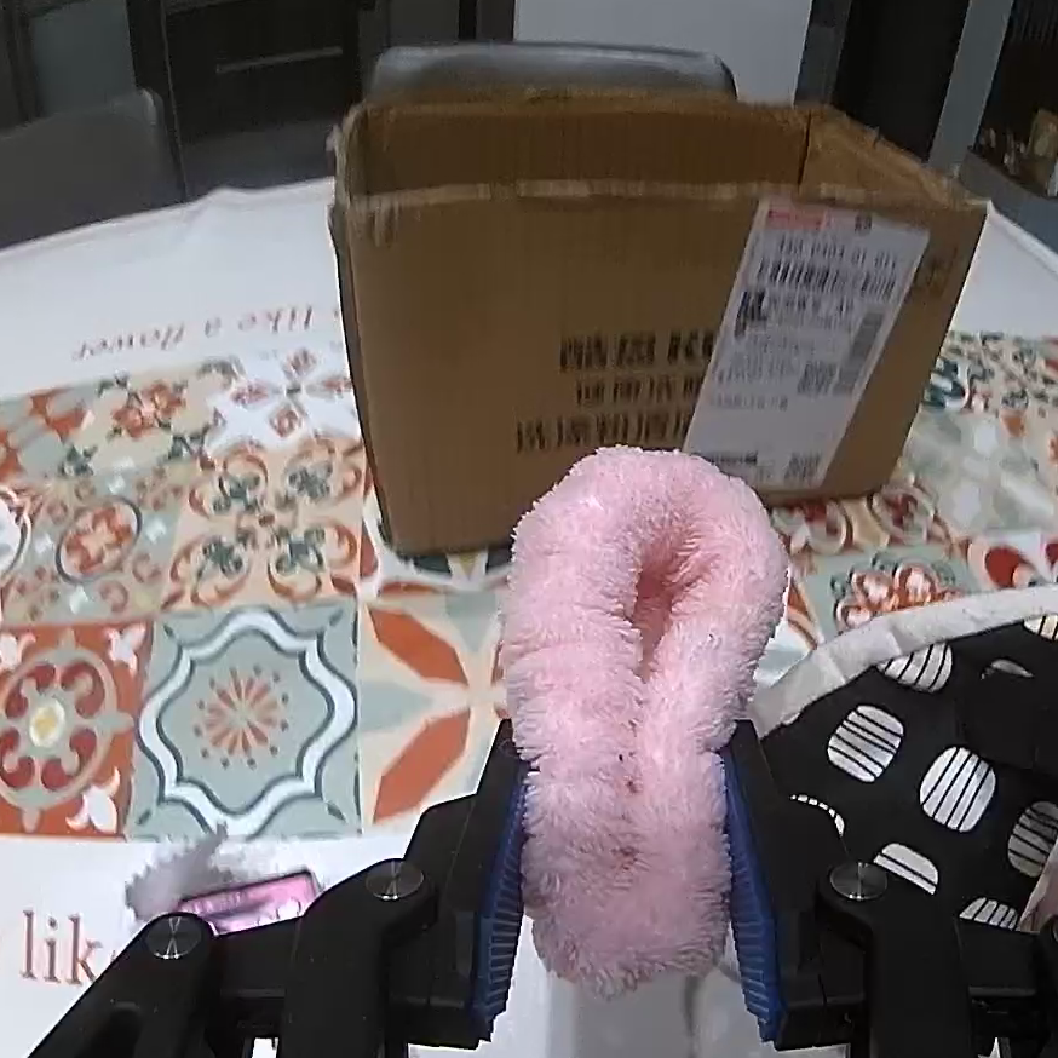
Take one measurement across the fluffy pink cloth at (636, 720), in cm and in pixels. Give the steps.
Real size ≈ 3.4 cm
Opposite edges: (502, 696), (727, 737)
Apparent size = √((727 − 502)² + (737 − 696)²) = 229 px
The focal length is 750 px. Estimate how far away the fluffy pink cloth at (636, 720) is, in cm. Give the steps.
Distance = focal length × real size ÷ apparent size = 750 × 3.4 ÷ 229 = 11.1 cm
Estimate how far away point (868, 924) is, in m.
0.069
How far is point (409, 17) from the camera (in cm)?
120.1
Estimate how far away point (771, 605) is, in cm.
12.3
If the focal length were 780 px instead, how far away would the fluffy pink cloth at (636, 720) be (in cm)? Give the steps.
Distance = focal length × real size ÷ apparent size = 780 × 3.4 ÷ 229 = 11.6 cm
